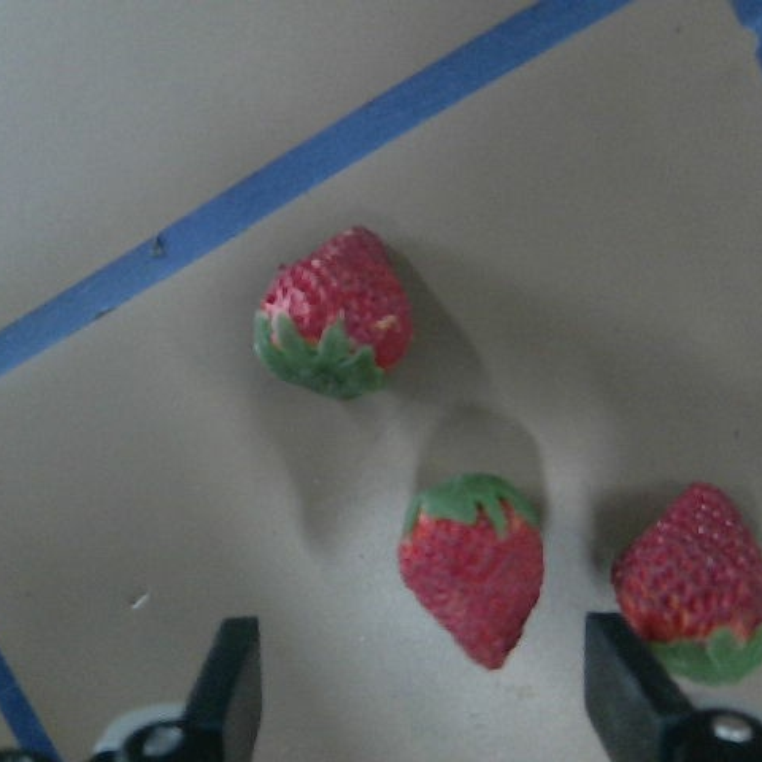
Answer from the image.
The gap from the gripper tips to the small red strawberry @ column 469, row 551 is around 3 centimetres.
